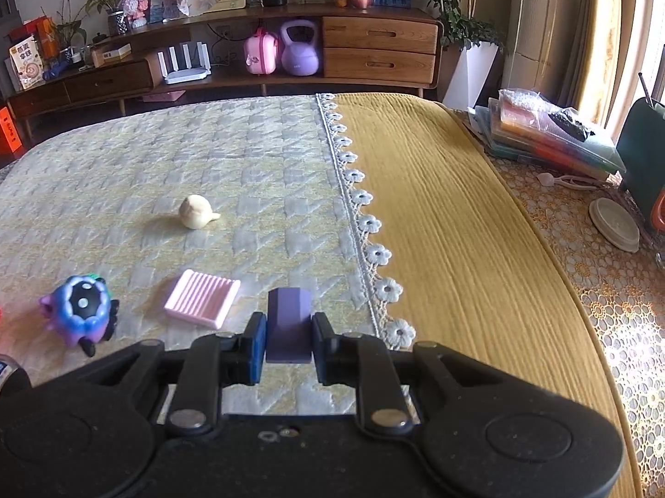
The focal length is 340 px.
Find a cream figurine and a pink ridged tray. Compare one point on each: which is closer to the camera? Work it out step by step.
Cream figurine: pixel (196, 212), depth ≈ 28.0 cm
Pink ridged tray: pixel (203, 297), depth ≈ 23.6 cm
Comparison: 23.6 < 28.0
Closer to the camera: pink ridged tray
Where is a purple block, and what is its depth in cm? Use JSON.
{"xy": [288, 327], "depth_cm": 13.0}
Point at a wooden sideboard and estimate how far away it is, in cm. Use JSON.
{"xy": [379, 35], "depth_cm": 123.4}
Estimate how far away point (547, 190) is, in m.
0.31
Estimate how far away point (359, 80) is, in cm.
139.6
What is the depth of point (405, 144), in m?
0.38
